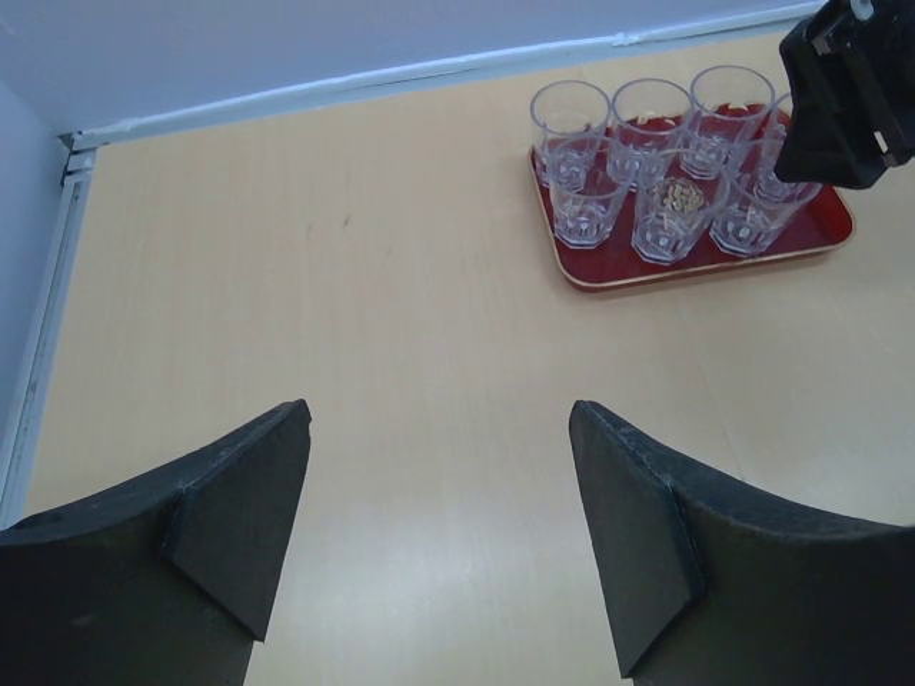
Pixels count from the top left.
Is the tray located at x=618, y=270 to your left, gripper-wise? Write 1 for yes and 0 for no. 0
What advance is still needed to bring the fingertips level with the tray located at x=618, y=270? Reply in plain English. Around 251 mm to go.
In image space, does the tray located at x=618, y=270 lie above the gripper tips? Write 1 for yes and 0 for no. 1.
